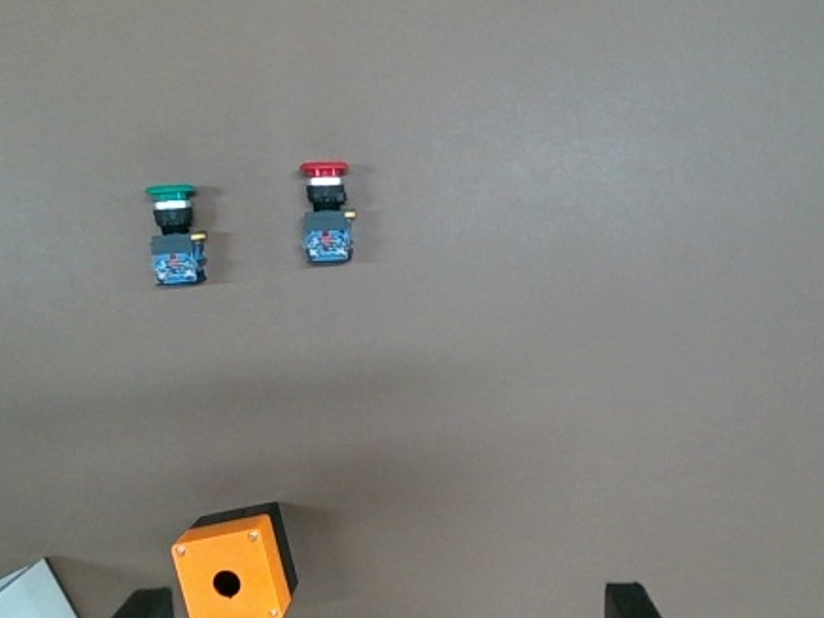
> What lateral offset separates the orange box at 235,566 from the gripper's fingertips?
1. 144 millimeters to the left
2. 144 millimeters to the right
1.
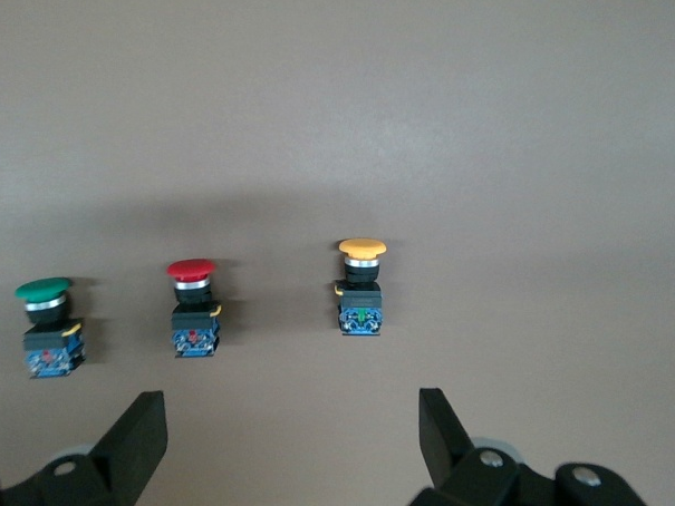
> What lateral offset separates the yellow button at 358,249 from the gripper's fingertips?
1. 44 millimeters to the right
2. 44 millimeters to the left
1.
